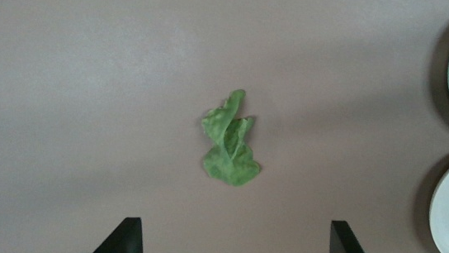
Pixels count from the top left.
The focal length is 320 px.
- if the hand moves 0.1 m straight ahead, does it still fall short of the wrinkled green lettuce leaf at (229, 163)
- yes
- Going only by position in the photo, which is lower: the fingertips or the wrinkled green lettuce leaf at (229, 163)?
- In the photo, the fingertips appear lower than the wrinkled green lettuce leaf at (229, 163).
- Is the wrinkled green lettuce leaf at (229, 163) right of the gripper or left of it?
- Confirmed: left.
